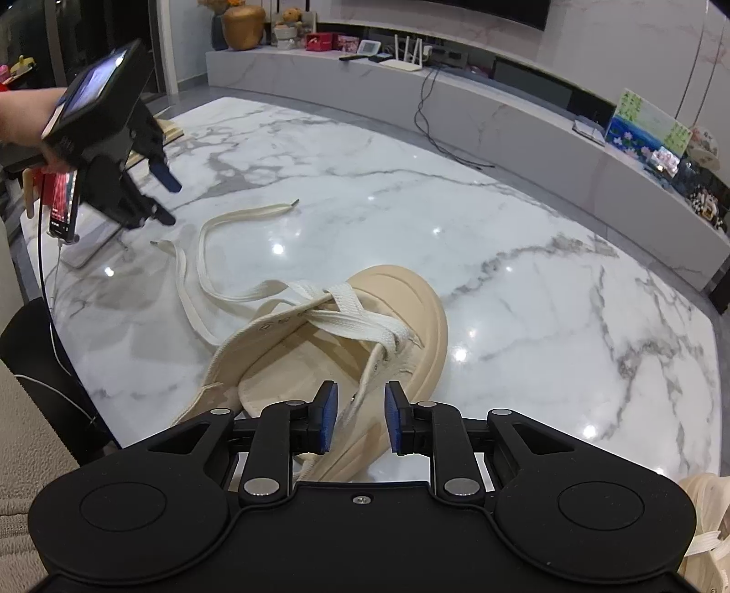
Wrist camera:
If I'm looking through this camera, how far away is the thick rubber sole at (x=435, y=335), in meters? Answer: It's roughly 0.238 m from the lens.
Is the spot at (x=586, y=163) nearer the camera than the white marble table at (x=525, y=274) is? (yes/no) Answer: no
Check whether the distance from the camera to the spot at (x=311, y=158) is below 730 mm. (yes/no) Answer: yes
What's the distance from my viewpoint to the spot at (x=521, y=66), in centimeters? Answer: About 124.1 cm.
